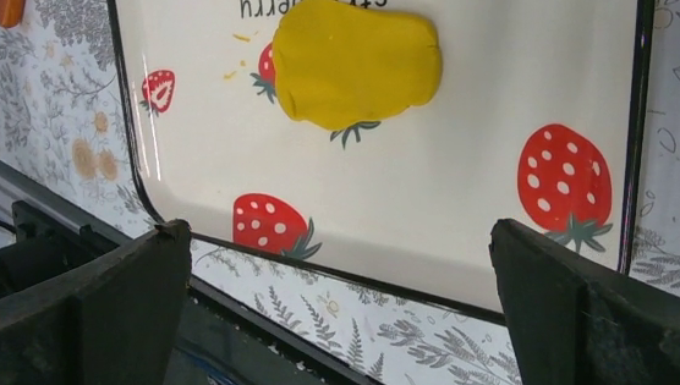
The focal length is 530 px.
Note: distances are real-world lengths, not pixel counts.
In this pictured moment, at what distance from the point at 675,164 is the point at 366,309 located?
0.641ft

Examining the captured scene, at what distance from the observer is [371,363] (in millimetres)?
352

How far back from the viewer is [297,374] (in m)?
0.398

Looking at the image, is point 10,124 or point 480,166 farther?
point 10,124

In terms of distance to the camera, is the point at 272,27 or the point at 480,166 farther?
the point at 272,27

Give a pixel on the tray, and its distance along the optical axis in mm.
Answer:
[554,22], 226 mm

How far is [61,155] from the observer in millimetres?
524

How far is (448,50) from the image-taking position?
0.258 m

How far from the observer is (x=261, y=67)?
0.334 metres

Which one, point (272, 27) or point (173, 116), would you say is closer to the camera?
point (272, 27)

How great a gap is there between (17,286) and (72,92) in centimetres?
19.0

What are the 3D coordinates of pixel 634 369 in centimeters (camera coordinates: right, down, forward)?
(4.2, 2.5, 7.7)

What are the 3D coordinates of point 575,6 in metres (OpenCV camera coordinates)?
(0.100, -0.079, 0.220)

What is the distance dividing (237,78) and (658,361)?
1.034 feet

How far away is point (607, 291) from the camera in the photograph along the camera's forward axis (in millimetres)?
90

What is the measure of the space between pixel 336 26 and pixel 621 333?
242mm

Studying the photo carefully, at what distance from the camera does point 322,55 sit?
0.299 meters

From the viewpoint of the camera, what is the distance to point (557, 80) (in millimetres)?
233
